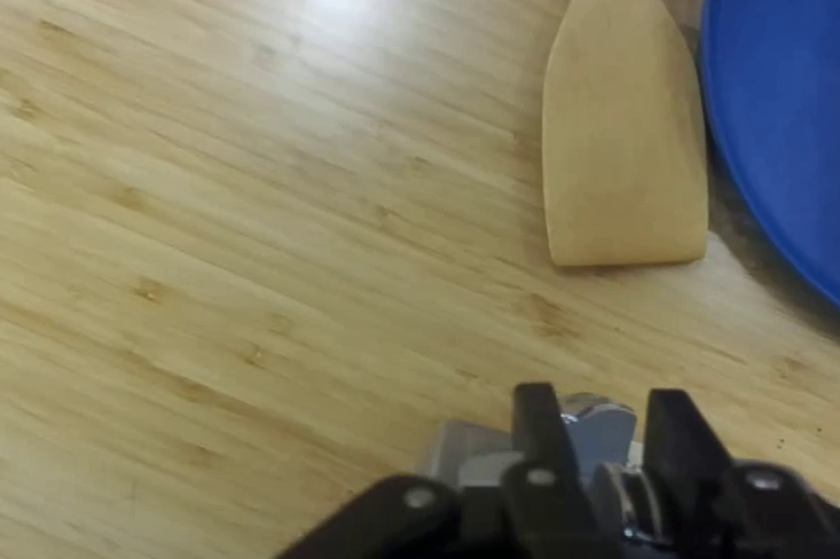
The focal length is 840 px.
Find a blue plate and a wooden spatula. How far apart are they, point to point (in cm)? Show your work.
Blue plate: at (792, 156), depth ≈ 32.6 cm
Wooden spatula: at (626, 156), depth ≈ 32.1 cm
Offset across the image ≈ 6.5 cm
Depth offset = 32.6 - 32.1 = 0.5 cm
Straight-line distance = √(offset across the image² + depth offset²) = √(6.5² + 0.5²) = 6.5 cm
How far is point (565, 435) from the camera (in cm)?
14.5
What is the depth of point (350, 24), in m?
0.329
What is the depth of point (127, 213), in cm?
33.6
